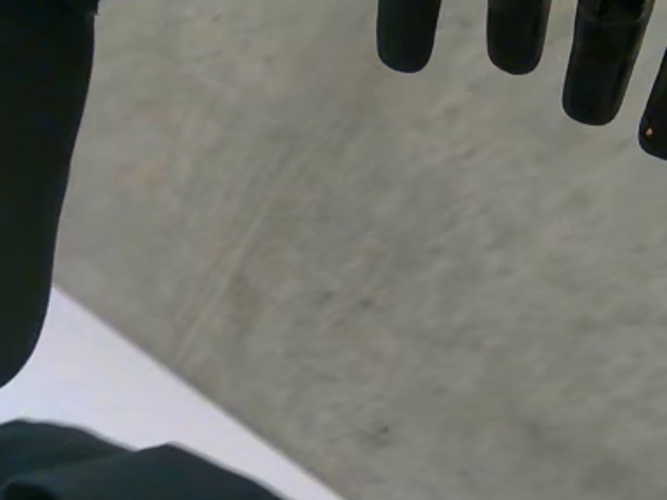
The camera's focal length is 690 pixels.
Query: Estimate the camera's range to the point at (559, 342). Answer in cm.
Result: 58.1
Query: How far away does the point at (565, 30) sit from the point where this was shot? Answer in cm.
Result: 58.6
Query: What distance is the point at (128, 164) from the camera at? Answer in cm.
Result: 71.4
